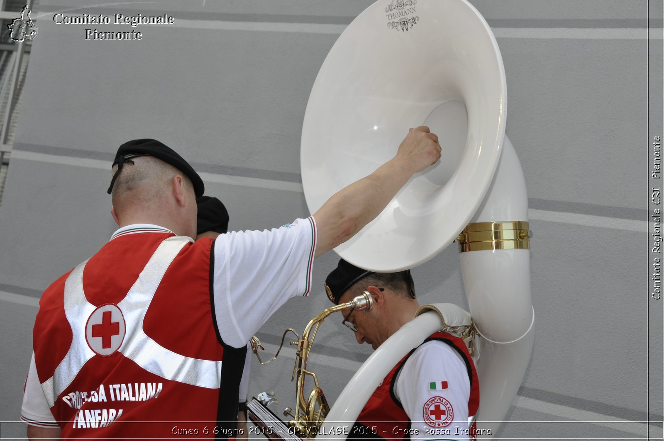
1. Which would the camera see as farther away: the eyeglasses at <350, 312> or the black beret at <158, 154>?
the eyeglasses
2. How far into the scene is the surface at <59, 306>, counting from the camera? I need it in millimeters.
1313 millimeters
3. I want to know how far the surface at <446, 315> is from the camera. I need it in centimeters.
148.2 centimeters
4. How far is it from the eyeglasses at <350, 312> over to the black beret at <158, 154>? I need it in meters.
0.599 meters
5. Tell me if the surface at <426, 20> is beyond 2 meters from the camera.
no
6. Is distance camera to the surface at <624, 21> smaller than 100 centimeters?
no
